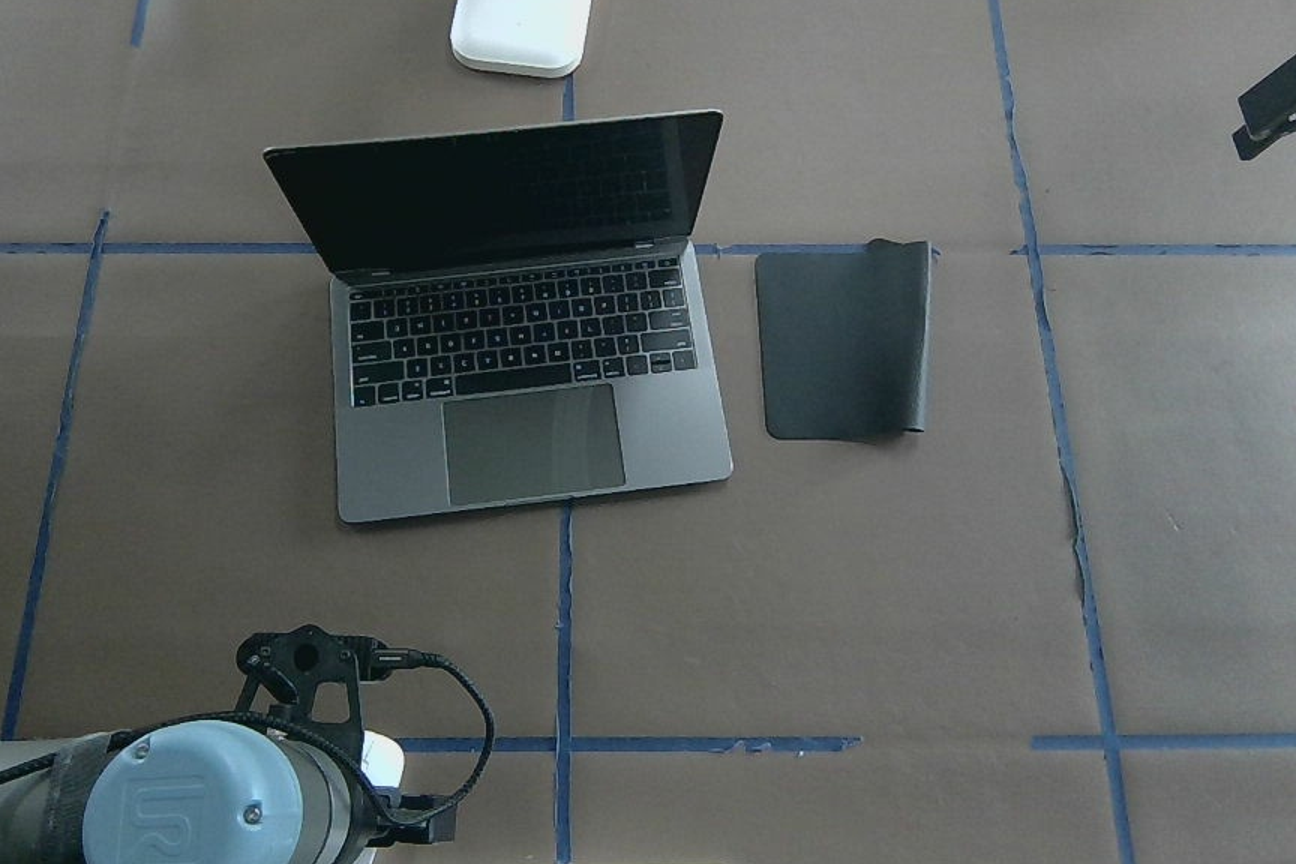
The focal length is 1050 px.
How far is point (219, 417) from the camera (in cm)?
84.0
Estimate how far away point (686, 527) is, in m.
0.815
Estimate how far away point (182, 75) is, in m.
0.953
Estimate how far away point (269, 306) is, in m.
0.880
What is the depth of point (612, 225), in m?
0.896
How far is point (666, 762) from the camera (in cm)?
75.0
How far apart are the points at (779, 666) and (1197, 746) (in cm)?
30.6
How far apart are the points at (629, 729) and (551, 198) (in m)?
0.433
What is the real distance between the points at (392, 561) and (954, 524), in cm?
43.7
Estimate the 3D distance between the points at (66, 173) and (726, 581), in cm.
67.1
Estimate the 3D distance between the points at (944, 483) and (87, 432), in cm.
67.9
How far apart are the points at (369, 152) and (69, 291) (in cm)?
27.6
